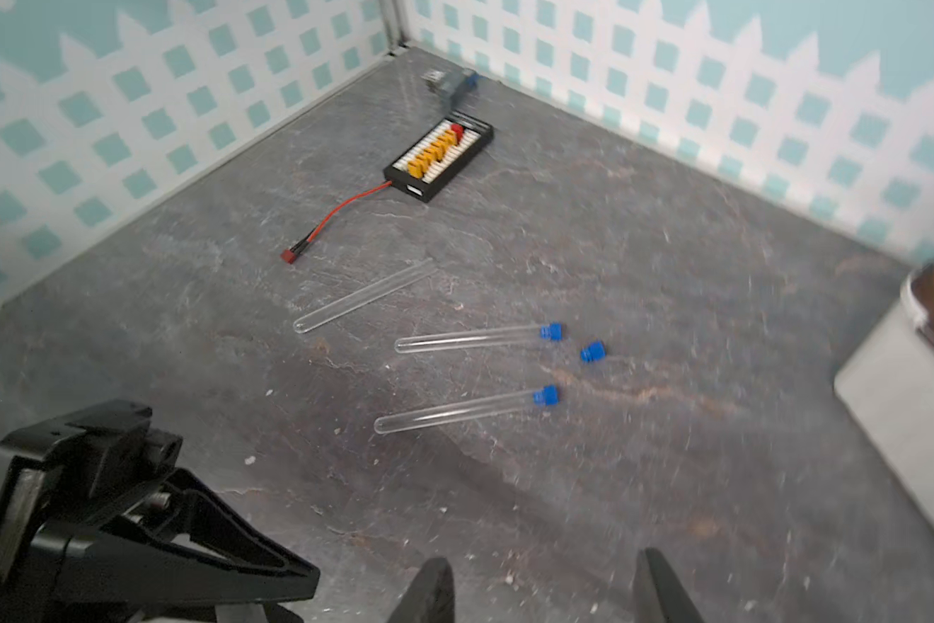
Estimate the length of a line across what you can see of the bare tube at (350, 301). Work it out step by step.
Actual span ≈ 15.3 cm
Edge pixels: (293, 328), (433, 264)
Span in pixels = √((433 - 293)² + (328 - 264)²) = 154 px
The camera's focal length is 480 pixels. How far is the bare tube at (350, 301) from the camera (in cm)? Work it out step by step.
Depth = focal length · actual span / span in pixels = 480 · 15.3 / 154 = 47.7 cm
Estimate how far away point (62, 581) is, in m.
0.148
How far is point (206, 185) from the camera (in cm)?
59.8
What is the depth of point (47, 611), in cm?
15.0
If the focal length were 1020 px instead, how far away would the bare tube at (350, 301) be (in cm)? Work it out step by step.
Depth = focal length · actual span / span in pixels = 1020 · 15.3 / 154 = 101.3 cm
